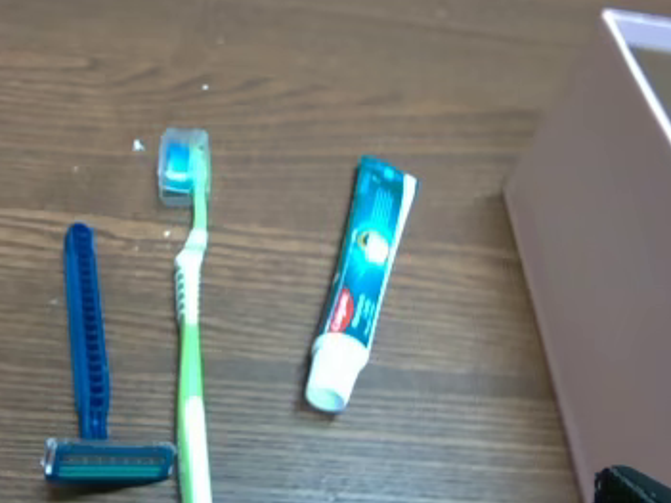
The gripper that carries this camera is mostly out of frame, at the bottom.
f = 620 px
- How much farther forward along the gripper's pointing direction is the green toothbrush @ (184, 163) than the fingertips in cm? A rough figure will do.
= 21
- Measured only along the gripper's pointing direction, how far away from the fingertips is the toothpaste tube @ (385, 192) in cm? A rough figure will do.
= 22
- How far in front of the end effector tip, along its axis, is the blue razor in cm? A rough figure will do.
= 7
- aim check on the green toothbrush, tolerance 2 cm
Write 1 for yes and 0 for no.
= 0
- How far to the side of the end effector does the toothpaste tube @ (385, 192) lie in cm? A rough figure will do. Positive means right.
= +5
